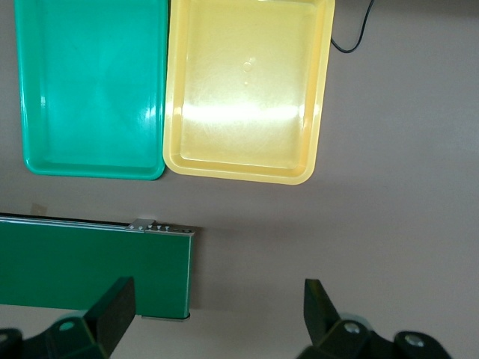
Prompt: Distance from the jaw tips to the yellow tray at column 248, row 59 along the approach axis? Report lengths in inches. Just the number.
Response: 14.5

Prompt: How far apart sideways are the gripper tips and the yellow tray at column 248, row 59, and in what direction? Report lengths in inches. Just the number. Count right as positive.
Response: 1.1

